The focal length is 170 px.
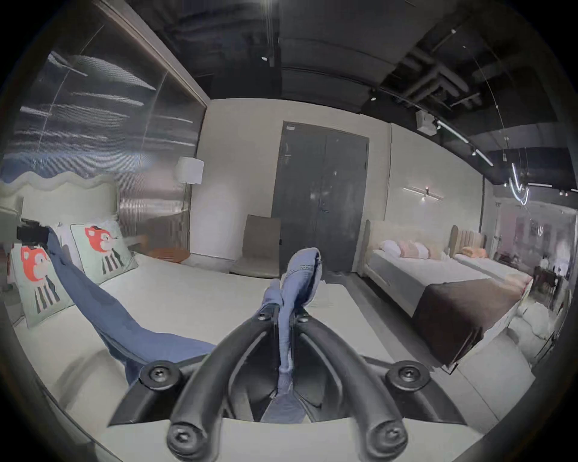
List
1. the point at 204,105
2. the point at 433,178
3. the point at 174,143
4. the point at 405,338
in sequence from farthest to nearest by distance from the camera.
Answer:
1. the point at 433,178
2. the point at 204,105
3. the point at 174,143
4. the point at 405,338

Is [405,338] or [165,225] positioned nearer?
[405,338]

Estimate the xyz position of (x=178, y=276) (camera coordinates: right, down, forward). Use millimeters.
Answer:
(-694, 276, 905)

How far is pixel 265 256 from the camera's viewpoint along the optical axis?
5.667 feet

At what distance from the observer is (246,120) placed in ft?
7.627

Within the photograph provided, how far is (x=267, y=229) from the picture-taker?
176.1cm

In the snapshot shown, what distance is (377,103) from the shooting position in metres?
2.298

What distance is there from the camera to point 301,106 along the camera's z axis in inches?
90.75

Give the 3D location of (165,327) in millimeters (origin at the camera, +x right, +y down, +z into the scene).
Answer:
(-483, 373, 483)

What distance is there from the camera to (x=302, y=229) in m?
2.638

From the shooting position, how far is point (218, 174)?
2430mm

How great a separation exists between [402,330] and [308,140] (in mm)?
2771

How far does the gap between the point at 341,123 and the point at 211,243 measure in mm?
2900

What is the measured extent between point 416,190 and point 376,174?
3.007 ft

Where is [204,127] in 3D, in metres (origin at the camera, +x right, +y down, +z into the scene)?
(-1.413, -1.753, 2.306)

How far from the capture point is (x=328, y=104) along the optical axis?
2252mm

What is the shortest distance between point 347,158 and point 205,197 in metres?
2.324

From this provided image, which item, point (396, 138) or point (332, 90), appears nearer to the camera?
point (332, 90)

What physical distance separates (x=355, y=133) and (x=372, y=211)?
135.3 cm

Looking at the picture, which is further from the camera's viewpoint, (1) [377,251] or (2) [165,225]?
(1) [377,251]

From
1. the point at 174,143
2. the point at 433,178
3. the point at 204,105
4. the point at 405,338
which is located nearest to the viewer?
the point at 405,338

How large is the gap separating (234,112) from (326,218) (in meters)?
2.331

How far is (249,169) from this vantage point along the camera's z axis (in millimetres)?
2451
